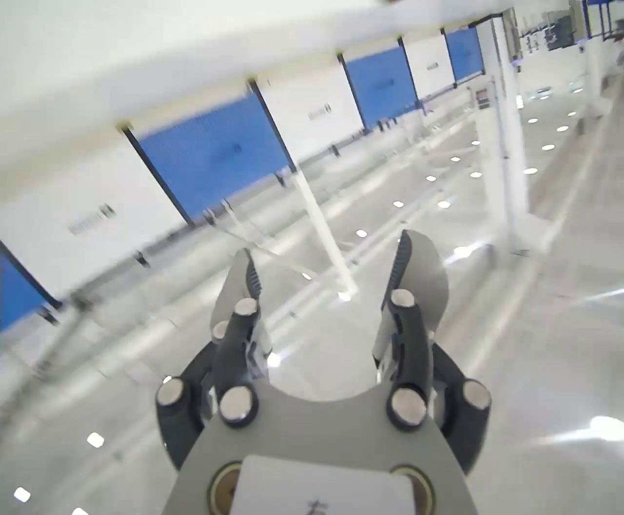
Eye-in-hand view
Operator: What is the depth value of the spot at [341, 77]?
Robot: That's 348.5 cm.
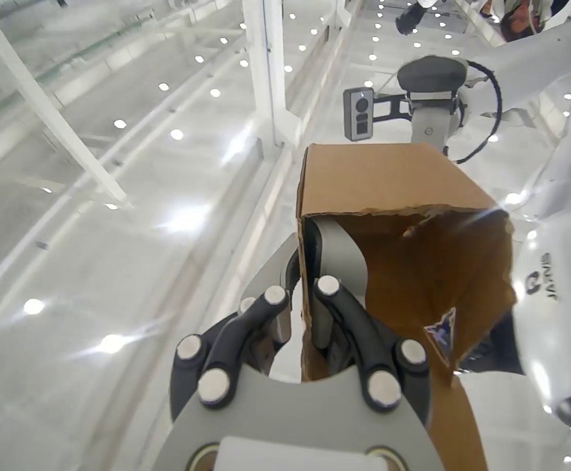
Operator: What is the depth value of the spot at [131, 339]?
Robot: That's 341.8 cm.
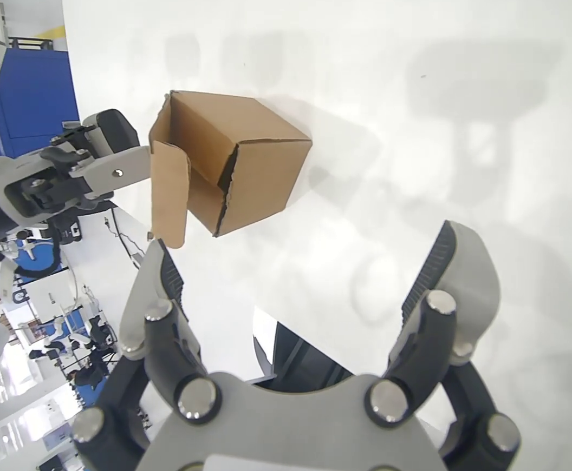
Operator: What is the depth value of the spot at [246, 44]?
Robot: That's 22.3 cm.
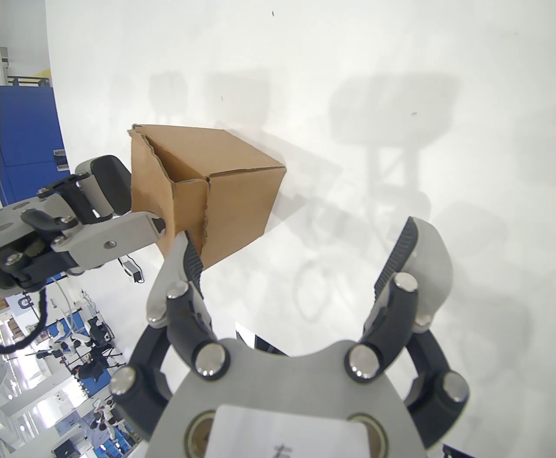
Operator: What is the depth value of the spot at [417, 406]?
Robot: That's 6.2 cm.
